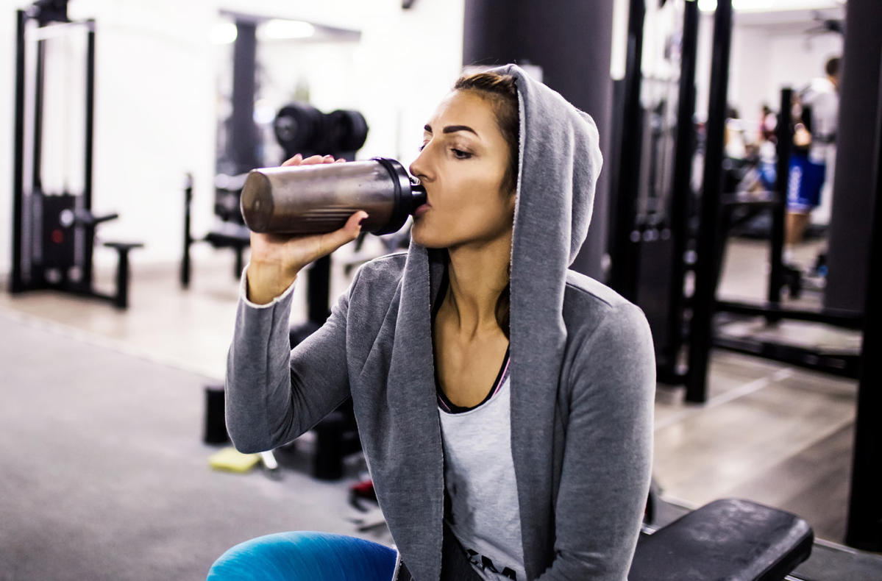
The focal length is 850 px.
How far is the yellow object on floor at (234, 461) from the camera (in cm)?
302.3
